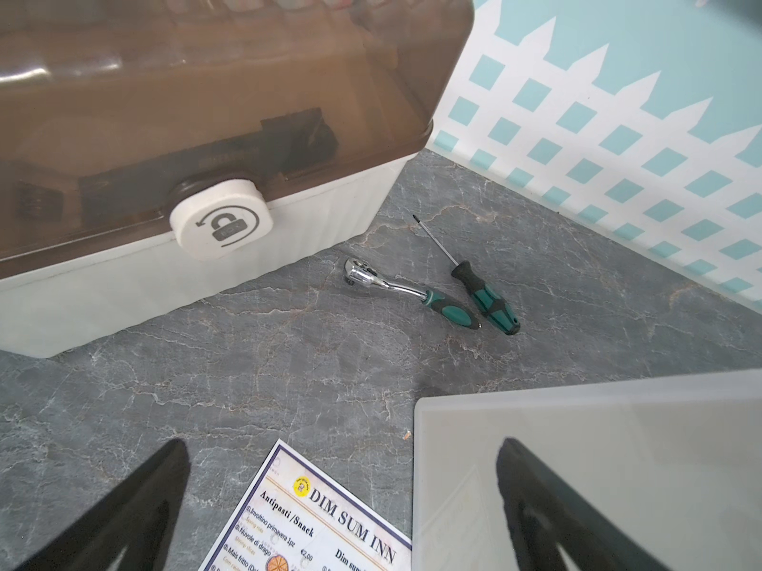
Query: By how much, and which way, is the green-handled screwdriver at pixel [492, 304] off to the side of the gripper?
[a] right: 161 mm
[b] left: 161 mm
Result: [a]
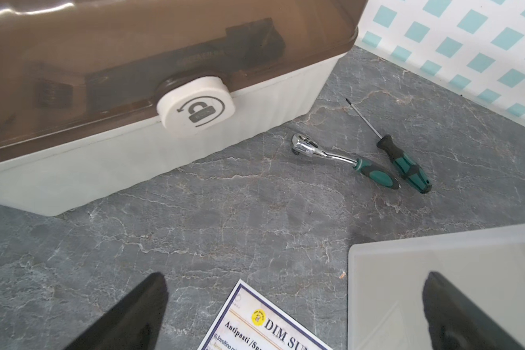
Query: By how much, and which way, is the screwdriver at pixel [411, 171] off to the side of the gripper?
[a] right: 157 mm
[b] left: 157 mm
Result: [a]
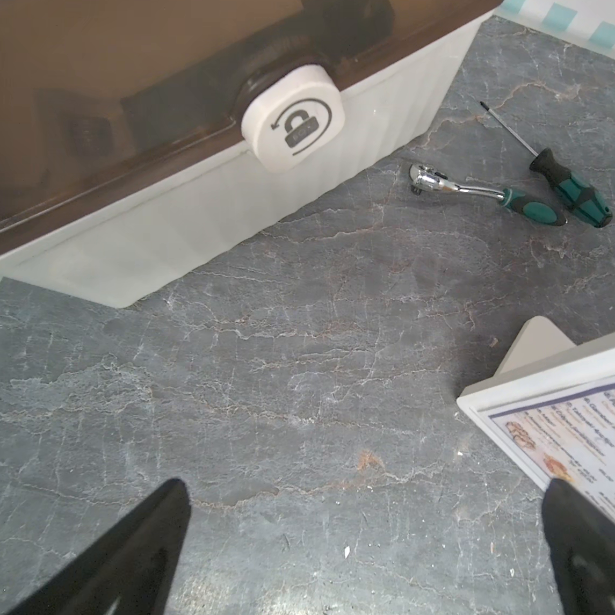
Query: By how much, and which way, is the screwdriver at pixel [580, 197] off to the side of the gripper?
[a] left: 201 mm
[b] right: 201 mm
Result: [b]
